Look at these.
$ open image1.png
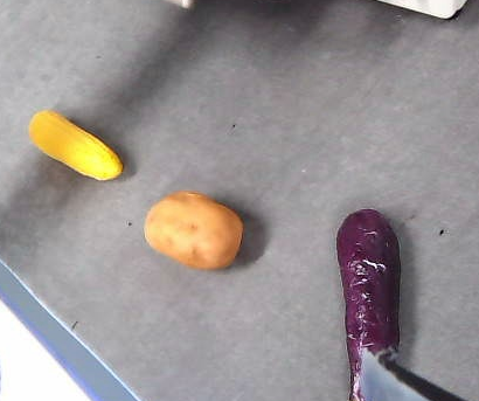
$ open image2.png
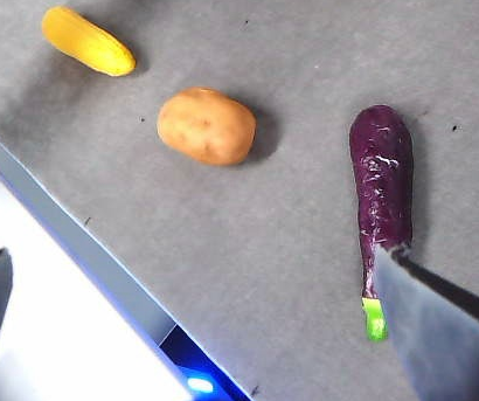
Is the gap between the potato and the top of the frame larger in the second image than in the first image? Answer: No.
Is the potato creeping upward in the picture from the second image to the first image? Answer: No.
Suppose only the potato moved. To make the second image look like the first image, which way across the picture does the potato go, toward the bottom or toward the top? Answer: Toward the bottom.
